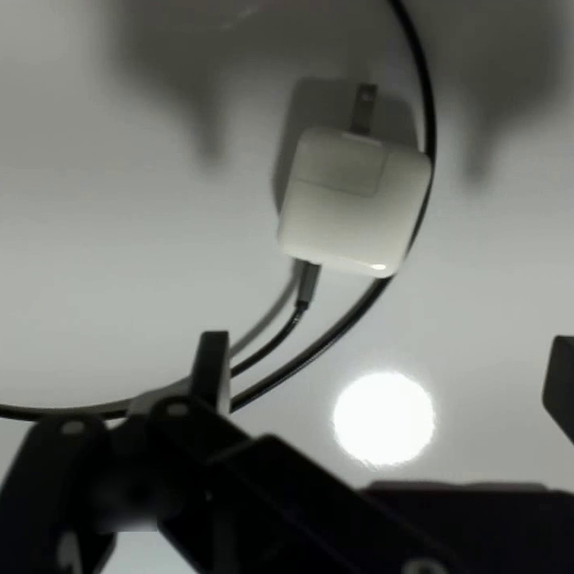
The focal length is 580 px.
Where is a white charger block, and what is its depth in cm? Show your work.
Position in the image: (359, 176)
Opposite edges: (336, 269), (369, 138)
Span in the image = sqrt((369 - 336)**2 + (269 - 138)**2) = 135 px
Real span ~ 4.5 cm
Depth = focal length * real span / span in the image = 580 * 4.5 / 135 = 19.3 cm
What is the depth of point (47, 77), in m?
0.22
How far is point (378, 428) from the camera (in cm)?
25.8
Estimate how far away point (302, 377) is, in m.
0.25
